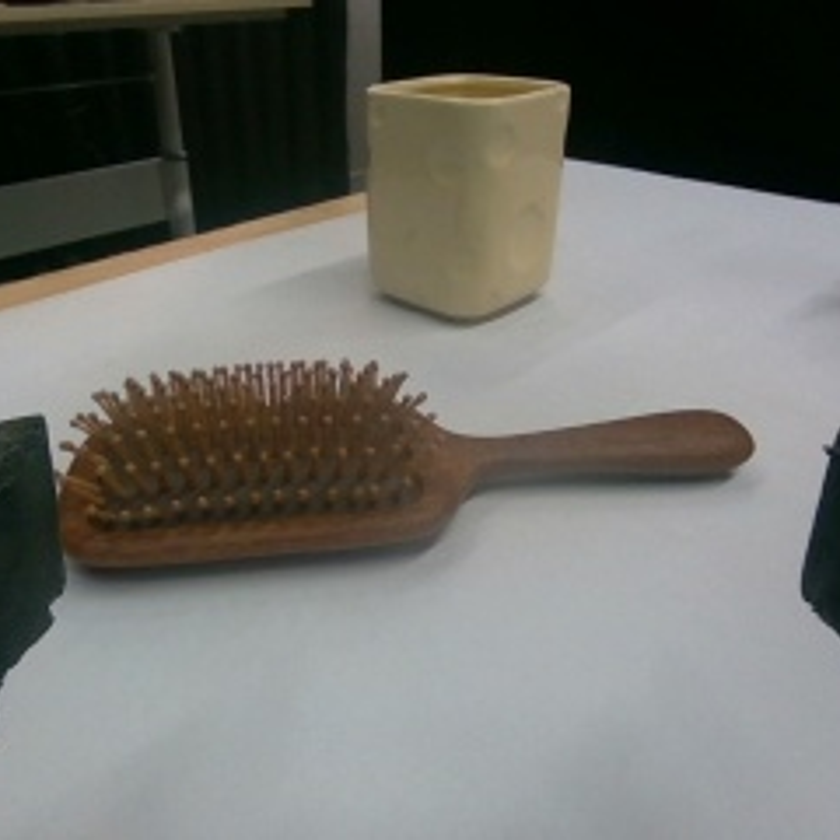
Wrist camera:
Q1. Let's figure out how wide the cream square cup at pixel (467, 131) is.
(a) 31.2 centimetres
(b) 17.4 centimetres
(c) 9.7 centimetres
(d) 5.4 centimetres
A1. (c) 9.7 centimetres

Q2. depth check: the handle at pixel (684, 446) vs the hairbrush at pixel (264, 460), which is farther
(a) the hairbrush
(b) the handle
A2. (b) the handle

